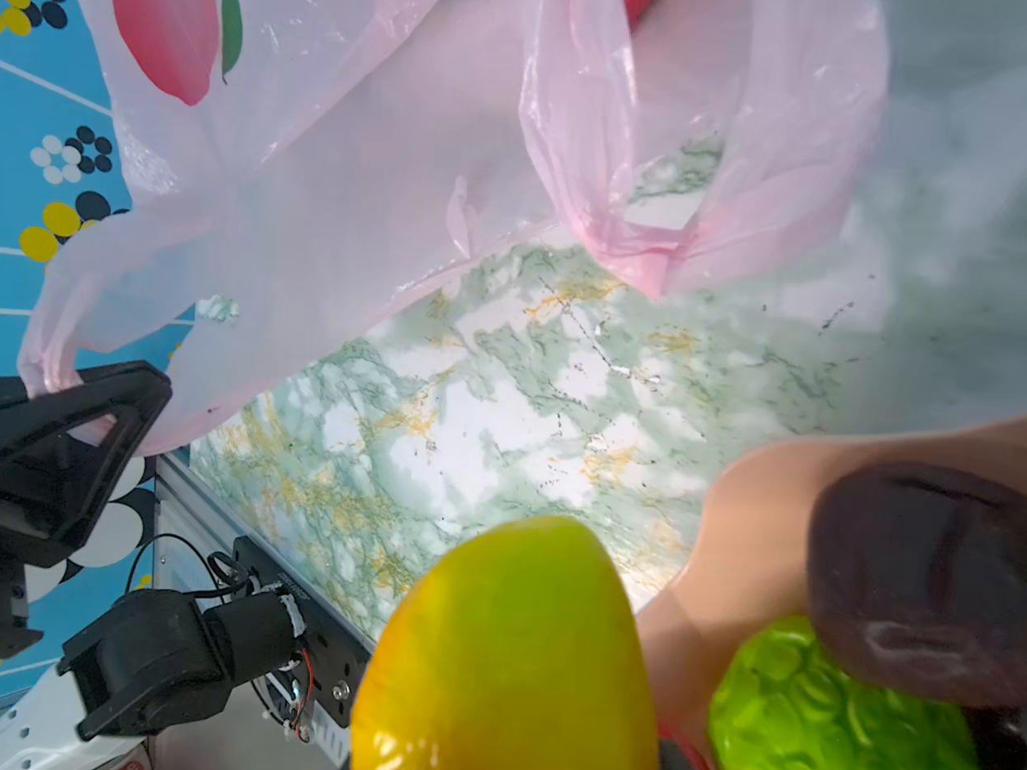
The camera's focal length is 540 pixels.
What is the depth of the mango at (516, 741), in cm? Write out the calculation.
Actual span ≈ 4.2 cm
Opposite edges: (351, 741), (657, 741)
Span in the image = 657 − 351 = 306 px
Depth = focal length × actual span ÷ span in the image = 540 × 4.2 ÷ 306 = 7.4 cm
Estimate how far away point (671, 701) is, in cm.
21.4
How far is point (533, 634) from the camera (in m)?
0.072
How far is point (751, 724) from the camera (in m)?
0.164
